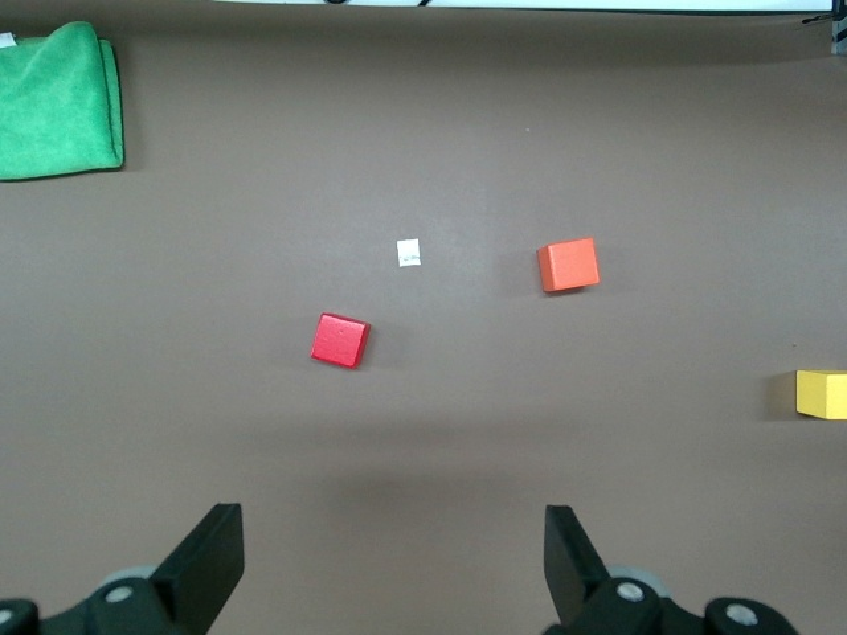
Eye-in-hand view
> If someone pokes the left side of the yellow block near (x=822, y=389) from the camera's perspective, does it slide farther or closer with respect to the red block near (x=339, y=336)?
farther
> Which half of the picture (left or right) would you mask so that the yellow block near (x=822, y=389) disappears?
right
